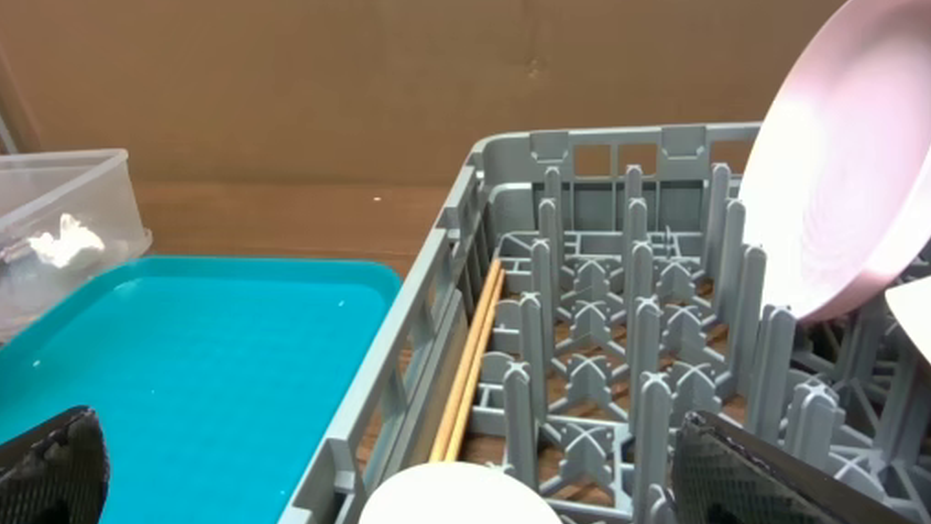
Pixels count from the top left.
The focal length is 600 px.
- How far is the pink plate at column 862, row 152 displaced sideways from the gripper fingers (cm)? Count right as positive.
= 24.5
- Looking at the image, is the teal tray at column 206, row 347 situated on the gripper's left or right?
= left
- How far is the teal tray at column 206, row 347 in front of your fingers, counting only the gripper's forward direction (cm)?
= 29.5
- Estimate the camera's range to the pink plate at column 862, row 152. (in cm)
= 30.5
